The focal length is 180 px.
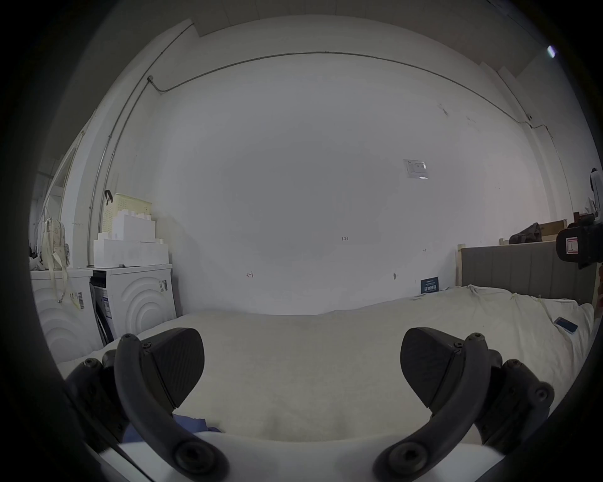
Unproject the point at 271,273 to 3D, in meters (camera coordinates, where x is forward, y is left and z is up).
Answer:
(1.131, 0.198, -0.207)

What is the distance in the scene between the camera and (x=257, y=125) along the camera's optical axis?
3.964 feet

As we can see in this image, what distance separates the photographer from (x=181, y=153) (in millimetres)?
1232

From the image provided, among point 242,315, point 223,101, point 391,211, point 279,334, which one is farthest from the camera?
point 223,101

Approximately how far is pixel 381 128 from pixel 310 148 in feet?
2.08

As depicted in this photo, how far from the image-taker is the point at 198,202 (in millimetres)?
1191

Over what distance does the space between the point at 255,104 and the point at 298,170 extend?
0.81 meters

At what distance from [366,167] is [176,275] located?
1.65 metres

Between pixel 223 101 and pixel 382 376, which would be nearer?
pixel 382 376

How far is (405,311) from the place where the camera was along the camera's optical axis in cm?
81.6

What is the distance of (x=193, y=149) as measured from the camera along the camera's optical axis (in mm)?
1226

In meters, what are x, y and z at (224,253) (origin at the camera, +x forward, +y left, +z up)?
(1.156, 0.537, -0.084)

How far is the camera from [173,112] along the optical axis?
4.191 ft

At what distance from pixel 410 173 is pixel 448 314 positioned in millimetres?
1032

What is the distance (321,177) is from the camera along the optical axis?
116.1cm

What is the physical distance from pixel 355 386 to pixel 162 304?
118.3 centimetres

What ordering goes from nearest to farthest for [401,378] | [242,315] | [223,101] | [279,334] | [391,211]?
1. [401,378]
2. [279,334]
3. [242,315]
4. [391,211]
5. [223,101]

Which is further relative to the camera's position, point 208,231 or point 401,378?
point 208,231

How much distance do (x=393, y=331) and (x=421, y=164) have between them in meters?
1.27

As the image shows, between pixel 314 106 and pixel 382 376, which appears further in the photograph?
pixel 314 106

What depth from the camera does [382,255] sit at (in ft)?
3.64

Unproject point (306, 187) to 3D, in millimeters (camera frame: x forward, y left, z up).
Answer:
(1161, -31, 364)

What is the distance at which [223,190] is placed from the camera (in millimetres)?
1186
